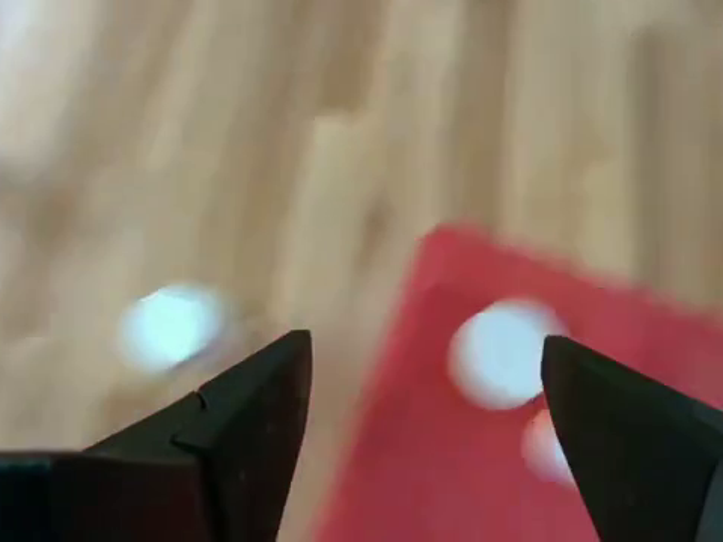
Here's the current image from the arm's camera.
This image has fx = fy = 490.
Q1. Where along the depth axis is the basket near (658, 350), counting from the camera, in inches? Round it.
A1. 10

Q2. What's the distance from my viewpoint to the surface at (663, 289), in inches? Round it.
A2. 12

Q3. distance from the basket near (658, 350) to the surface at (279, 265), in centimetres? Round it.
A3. 22

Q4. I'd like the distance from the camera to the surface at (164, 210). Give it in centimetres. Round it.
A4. 31

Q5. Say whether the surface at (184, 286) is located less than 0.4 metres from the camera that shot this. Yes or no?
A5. Yes.

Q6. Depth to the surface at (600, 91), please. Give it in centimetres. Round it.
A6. 34

